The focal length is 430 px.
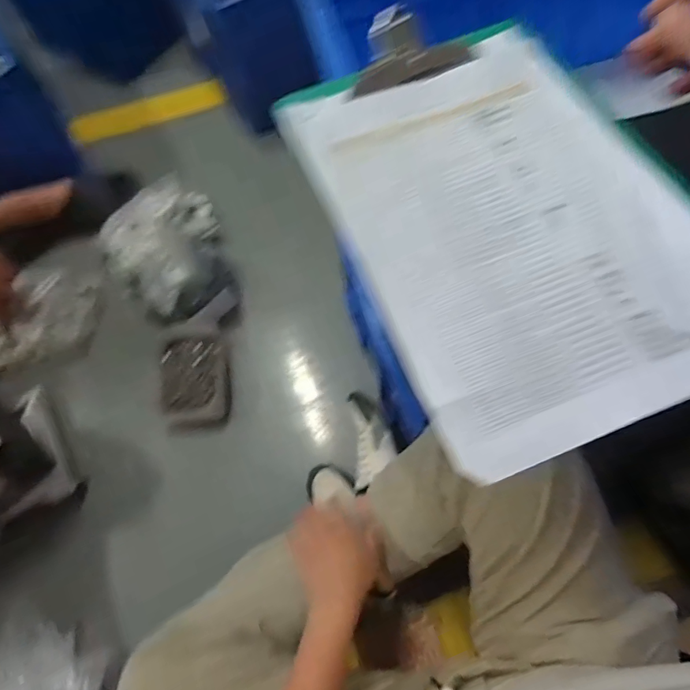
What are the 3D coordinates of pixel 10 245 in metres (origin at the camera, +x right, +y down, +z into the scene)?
(-0.675, -0.197, 0.912)

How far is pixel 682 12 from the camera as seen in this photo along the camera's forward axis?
0.951ft

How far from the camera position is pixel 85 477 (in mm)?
817

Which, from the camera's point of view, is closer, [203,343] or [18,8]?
[203,343]

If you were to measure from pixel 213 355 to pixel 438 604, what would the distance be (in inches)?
24.15

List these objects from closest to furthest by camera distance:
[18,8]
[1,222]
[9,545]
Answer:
[9,545], [1,222], [18,8]

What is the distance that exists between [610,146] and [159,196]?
962 millimetres

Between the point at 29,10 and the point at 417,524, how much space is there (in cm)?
145.7

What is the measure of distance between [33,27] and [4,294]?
732 mm

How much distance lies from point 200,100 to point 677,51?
1105 mm

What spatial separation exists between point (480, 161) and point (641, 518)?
2.415 feet

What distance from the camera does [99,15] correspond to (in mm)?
1123

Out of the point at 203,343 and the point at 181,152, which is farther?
the point at 181,152

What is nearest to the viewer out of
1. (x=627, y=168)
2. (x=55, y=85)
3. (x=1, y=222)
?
(x=627, y=168)

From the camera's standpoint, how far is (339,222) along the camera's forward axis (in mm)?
303

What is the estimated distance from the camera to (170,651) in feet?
1.49

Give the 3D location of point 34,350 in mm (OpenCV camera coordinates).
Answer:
(-628, 17, 897)

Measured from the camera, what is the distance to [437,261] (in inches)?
11.73

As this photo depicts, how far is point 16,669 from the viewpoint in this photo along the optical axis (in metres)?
0.62

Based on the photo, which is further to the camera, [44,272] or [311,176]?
[44,272]

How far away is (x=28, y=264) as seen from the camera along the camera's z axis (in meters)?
0.93

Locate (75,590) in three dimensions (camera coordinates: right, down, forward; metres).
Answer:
(-0.465, 0.428, 0.734)

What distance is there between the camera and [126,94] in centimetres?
126.8
